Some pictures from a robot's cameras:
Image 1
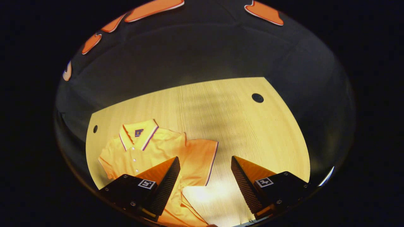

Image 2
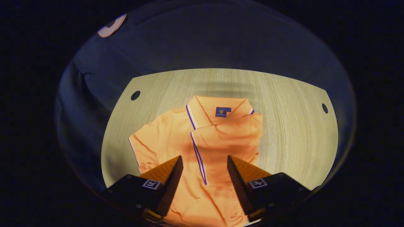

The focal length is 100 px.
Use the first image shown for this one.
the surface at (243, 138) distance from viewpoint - 28.4 cm.
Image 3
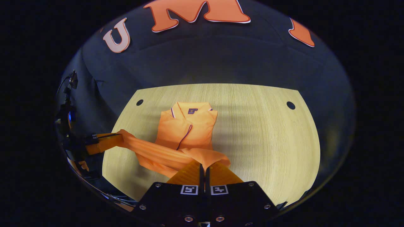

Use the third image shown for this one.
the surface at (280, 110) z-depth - 36.2 cm.
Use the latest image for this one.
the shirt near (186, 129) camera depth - 37.7 cm.
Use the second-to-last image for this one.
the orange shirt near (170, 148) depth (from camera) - 23.6 cm.
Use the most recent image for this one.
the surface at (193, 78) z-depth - 50.9 cm.
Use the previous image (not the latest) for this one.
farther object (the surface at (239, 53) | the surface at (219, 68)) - The surface at (219, 68).
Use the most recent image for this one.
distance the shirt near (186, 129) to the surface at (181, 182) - 30.2 cm.
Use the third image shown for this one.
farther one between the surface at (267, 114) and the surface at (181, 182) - The surface at (267, 114).
